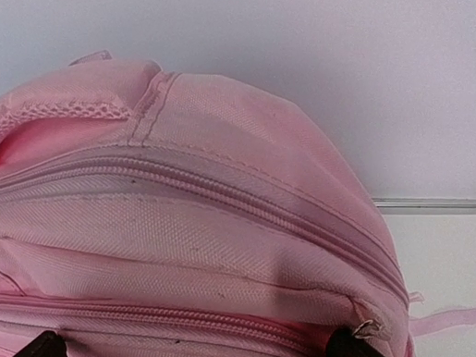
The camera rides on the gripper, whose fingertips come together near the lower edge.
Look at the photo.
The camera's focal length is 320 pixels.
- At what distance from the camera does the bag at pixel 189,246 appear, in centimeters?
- 8.7 cm
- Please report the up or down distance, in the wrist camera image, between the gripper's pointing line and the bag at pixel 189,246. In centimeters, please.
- 3.5 cm up
